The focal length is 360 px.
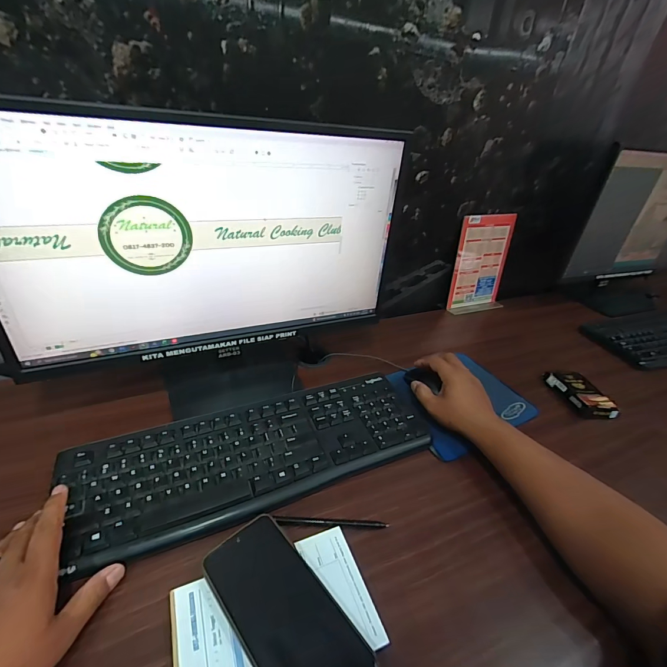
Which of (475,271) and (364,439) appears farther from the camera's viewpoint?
(475,271)

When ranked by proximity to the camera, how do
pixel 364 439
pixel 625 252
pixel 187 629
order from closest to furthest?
pixel 187 629 < pixel 364 439 < pixel 625 252

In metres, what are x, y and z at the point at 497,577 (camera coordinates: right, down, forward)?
(0.167, 0.249, 0.364)

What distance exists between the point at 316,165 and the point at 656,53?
3.352ft

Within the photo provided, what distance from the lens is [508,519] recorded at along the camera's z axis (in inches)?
16.42

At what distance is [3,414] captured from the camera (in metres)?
0.448

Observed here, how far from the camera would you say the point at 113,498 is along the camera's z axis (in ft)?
1.228

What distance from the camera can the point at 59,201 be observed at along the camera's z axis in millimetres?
353

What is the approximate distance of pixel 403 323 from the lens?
92.0cm

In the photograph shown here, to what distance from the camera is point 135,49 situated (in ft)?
1.349

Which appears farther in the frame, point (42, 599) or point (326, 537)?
point (326, 537)

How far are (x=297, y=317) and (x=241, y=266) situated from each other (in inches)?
4.61

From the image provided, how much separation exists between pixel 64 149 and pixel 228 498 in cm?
38.1

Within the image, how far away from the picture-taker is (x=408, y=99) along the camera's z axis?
0.566m

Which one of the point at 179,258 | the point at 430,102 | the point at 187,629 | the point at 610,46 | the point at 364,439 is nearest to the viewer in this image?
the point at 187,629

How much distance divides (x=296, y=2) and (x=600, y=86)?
0.638 m

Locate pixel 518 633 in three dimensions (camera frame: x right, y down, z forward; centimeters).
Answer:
(17.2, 27.8, 33.1)

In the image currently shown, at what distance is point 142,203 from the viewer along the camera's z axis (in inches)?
15.08

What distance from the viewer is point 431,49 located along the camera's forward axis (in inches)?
21.35

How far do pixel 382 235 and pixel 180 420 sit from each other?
38.5 cm

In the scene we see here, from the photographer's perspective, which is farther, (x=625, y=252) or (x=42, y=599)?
(x=625, y=252)

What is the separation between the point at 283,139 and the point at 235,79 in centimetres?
14.1

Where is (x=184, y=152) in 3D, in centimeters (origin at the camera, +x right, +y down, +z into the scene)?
(-15.6, -19.0, 37.5)
